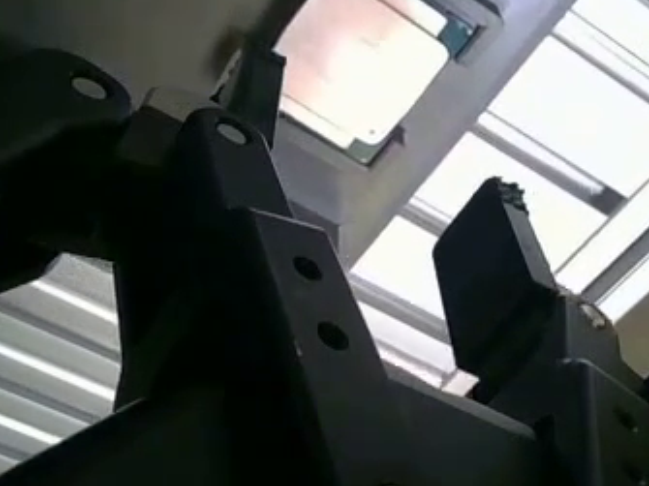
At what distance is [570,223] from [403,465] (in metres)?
0.215

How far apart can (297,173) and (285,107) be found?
0.102 ft

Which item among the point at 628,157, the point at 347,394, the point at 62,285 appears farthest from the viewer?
the point at 62,285

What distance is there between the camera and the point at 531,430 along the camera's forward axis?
0.314 ft

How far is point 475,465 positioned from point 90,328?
24.1 centimetres

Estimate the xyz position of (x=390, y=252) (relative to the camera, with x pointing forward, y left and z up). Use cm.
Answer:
(27.6, -2.4, -0.3)

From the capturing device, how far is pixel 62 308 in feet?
0.964

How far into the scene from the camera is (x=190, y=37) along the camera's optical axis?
221 mm

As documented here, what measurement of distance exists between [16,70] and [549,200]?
0.200 metres

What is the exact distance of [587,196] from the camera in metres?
0.261

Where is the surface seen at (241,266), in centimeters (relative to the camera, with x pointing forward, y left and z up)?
(8.6, 0.9, -0.2)

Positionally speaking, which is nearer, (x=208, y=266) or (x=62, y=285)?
(x=208, y=266)

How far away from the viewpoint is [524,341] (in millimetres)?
125

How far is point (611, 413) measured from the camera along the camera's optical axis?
0.093 m

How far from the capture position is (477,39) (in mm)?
208

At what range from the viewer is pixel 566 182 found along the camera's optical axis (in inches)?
10.14

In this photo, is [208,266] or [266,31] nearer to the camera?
[208,266]

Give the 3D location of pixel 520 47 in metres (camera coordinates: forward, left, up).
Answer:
(0.219, -0.057, 0.057)

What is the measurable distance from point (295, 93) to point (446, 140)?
0.174 feet

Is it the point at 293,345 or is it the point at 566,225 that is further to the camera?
the point at 566,225

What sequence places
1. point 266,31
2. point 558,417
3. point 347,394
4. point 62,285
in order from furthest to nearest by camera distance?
point 62,285, point 266,31, point 558,417, point 347,394

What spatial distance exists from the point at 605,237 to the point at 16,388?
9.38 inches

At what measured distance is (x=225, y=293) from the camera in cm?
8.7
